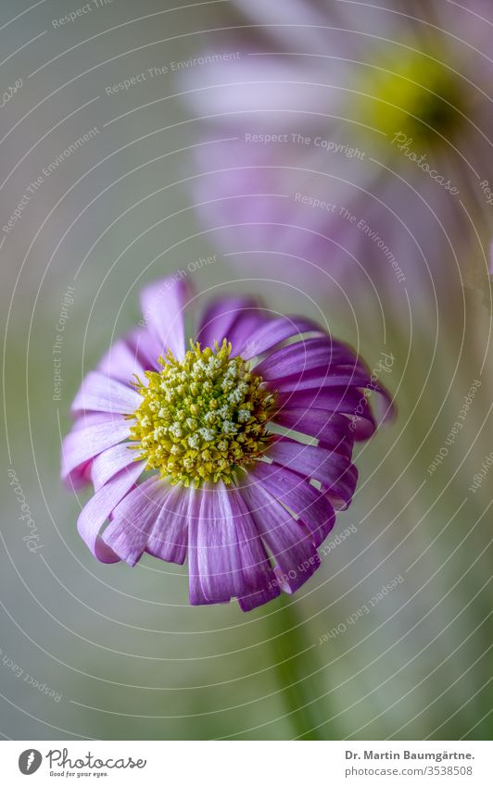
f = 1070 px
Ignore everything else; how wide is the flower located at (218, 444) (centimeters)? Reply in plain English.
My estimate is 2 cm.
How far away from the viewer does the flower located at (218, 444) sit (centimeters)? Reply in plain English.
6 cm from the camera.
